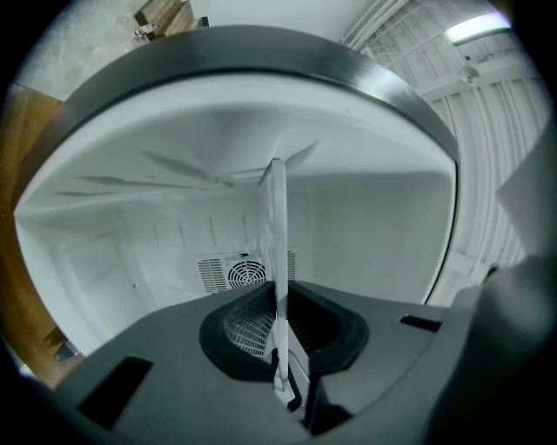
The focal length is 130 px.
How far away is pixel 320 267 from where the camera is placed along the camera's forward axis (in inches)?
10.57

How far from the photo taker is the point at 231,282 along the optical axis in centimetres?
24.8

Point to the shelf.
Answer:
[277, 243]

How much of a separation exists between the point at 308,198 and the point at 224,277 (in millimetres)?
233

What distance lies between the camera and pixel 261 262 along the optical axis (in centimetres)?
24.6

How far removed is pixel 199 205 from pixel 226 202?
5.0 centimetres

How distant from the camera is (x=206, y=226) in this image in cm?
22.1

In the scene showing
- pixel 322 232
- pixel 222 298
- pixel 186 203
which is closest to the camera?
pixel 222 298

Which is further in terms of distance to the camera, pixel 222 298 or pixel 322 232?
pixel 322 232

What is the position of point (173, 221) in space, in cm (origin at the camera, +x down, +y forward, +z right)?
(0.0, 20.6, -19.7)

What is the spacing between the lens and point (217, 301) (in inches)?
2.65

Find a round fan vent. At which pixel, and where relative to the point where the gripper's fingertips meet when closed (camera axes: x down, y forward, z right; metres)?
[244,274], offset (0.053, 0.137, -0.078)

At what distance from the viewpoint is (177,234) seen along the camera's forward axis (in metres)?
0.211

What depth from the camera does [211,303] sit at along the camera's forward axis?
2.52 inches

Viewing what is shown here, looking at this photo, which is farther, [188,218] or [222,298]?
[188,218]

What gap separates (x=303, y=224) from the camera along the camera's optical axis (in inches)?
10.14

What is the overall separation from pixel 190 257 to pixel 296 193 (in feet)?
0.798

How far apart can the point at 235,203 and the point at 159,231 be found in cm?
16.3

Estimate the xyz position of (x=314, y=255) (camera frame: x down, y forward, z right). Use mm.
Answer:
(75, 270, 74)
